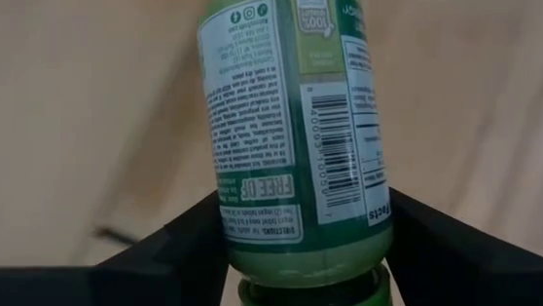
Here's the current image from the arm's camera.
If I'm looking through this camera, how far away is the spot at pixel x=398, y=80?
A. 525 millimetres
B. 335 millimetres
B
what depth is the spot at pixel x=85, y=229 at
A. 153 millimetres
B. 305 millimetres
B
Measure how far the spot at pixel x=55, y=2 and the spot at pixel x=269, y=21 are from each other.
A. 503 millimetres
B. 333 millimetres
B
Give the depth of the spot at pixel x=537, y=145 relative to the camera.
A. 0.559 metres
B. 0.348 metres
B
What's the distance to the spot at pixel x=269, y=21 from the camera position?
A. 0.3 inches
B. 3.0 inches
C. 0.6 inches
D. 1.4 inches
B
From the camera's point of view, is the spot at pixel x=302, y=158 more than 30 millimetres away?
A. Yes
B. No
A
